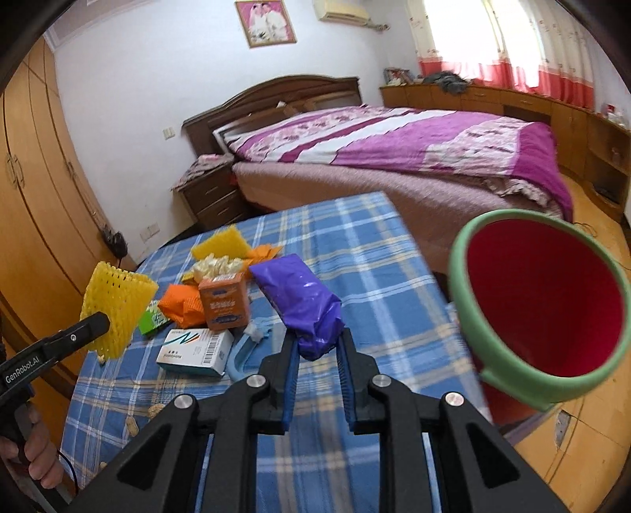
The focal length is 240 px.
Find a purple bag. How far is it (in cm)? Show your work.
Location: (304, 300)
Edge pixels: (279, 315), (327, 286)
Apparent span = √((327 - 279)² + (315 - 286)²) = 56 px
Actual span ≈ 3.0 cm
Depth = focal length × actual span / apparent span = 240 × 3.0 / 56 = 12.9 cm
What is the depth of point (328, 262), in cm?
30.9
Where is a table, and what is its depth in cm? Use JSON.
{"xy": [367, 253], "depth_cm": 30.4}
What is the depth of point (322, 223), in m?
0.39
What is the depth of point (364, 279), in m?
0.27
